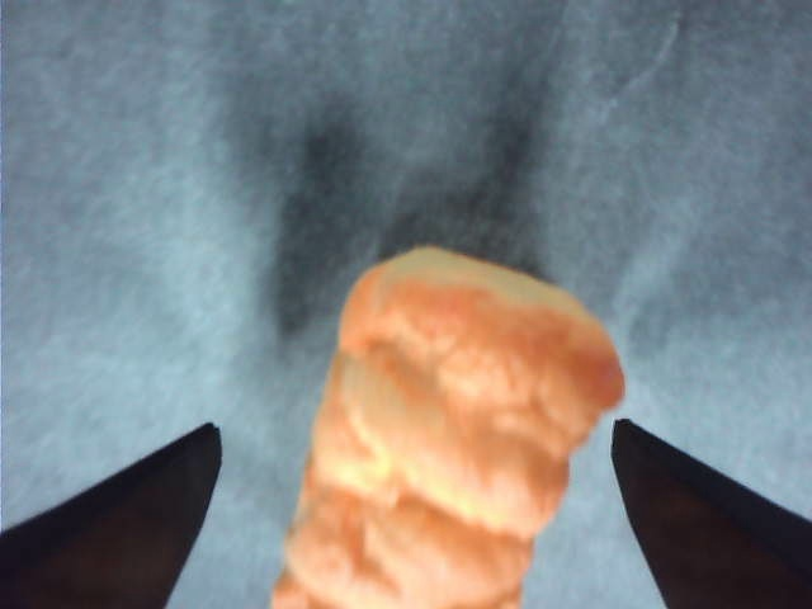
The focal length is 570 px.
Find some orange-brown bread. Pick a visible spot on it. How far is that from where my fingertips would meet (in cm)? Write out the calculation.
Where the fingertips would meet: at (420, 440), depth ≈ 12.3 cm
Orange-brown bread: at (457, 420), depth ≈ 10.5 cm
Forward = object depth - fingertip depth = 10.5 - 12.3 = -1.8 cm
Right of the fingertips ≈ 0.7 cm
Down from the fingertips ≈ -0.8 cm
Straight-line distance = √(forward² + right² + down²) = √((-1.8)² + 0.7² + (-0.8)²) = 2.1 cm
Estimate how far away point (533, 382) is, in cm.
10.3
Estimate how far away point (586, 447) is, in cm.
15.3
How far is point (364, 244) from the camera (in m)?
0.134
